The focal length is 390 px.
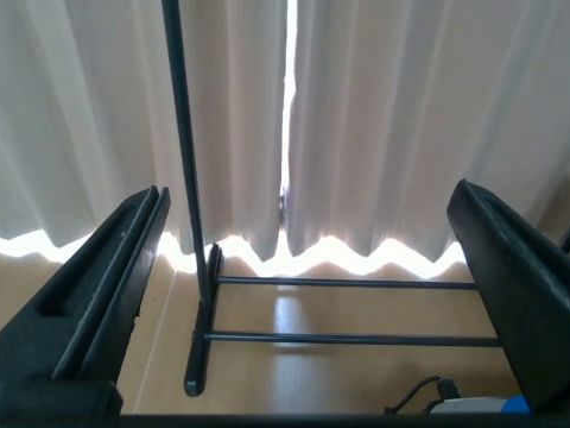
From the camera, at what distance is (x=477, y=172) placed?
0.902 meters

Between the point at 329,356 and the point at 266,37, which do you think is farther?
the point at 329,356

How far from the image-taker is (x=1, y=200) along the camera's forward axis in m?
0.975

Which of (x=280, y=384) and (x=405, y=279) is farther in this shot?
(x=405, y=279)

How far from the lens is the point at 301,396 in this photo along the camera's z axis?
810 millimetres

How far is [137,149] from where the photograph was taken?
0.893 meters

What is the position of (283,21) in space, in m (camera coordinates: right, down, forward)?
(-0.004, -0.340, 0.689)

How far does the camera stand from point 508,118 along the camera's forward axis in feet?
2.695

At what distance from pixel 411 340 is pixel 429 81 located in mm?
569

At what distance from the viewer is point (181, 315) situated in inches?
37.07

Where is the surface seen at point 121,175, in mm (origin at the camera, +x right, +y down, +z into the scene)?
(-389, -92, 921)

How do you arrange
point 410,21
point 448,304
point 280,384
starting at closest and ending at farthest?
point 410,21 < point 280,384 < point 448,304

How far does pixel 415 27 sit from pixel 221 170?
20.11 inches

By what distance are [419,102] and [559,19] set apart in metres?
0.265

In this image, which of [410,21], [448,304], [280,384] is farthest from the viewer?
[448,304]

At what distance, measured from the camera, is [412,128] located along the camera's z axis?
840mm

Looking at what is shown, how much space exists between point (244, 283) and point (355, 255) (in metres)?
0.312

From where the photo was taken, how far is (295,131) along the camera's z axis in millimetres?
831

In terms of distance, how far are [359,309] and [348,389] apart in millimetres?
205

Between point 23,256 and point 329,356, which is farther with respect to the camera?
point 23,256

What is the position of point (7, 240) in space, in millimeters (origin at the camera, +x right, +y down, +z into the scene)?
(-772, 74, 1067)

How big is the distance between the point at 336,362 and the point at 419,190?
44.4 centimetres

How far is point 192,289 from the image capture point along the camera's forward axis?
3.278 feet
